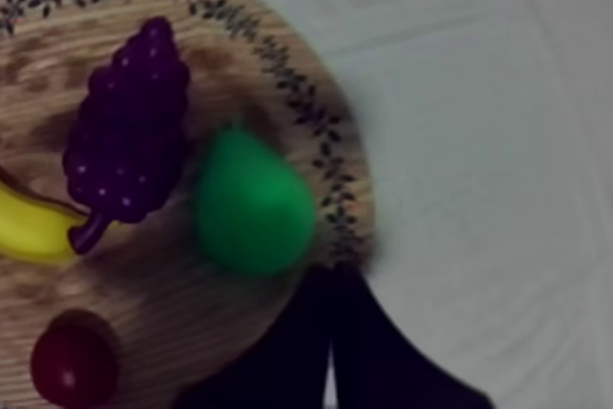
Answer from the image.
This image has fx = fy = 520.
1. Could you tell me the width of the pear at [252, 206]? (in cm) Digits only.
6.2
2. Give me the range from the camera to the pear at [252, 206]. (in cm) Digits only.
23.5
